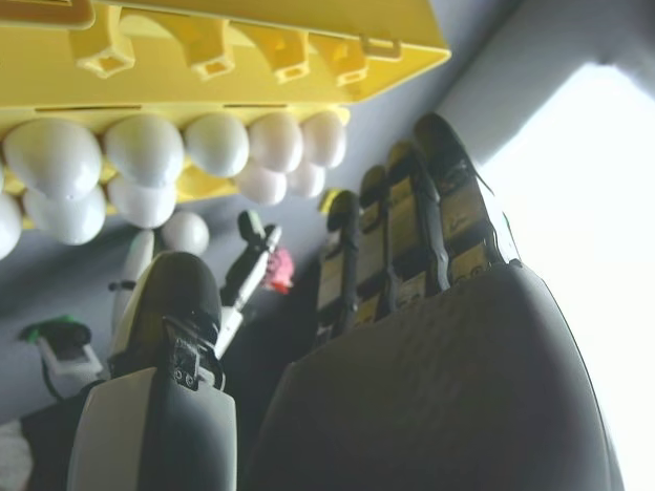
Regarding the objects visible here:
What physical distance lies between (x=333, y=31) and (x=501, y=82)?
262mm

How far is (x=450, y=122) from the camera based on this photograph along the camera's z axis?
1.284 ft

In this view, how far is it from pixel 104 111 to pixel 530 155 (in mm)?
340

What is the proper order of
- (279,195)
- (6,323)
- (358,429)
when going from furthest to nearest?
(6,323)
(279,195)
(358,429)

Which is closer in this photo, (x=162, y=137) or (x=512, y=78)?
(x=162, y=137)

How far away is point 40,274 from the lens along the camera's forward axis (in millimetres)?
293

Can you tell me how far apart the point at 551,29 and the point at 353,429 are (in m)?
0.357

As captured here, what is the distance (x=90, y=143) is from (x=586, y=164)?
0.356 m

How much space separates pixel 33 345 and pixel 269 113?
0.392 metres

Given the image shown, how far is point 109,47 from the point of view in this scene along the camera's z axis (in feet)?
0.389

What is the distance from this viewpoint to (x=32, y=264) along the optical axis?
27.9 cm

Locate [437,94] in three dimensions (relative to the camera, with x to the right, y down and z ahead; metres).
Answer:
(0.123, -0.169, 0.382)

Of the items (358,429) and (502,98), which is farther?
(502,98)

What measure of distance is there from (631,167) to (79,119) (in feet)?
1.202

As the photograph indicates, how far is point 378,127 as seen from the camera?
0.377 meters

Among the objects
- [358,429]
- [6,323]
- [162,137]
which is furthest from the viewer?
[6,323]

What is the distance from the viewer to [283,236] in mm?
483

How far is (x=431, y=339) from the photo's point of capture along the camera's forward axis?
0.066 m

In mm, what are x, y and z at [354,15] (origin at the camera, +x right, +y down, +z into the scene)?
(12, -100, 150)

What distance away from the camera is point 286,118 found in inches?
8.97

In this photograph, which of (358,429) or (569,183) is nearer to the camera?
(358,429)

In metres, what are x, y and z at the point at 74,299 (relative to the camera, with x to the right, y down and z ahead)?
(-0.255, 0.055, 0.353)

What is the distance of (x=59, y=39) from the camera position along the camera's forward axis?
0.152 meters
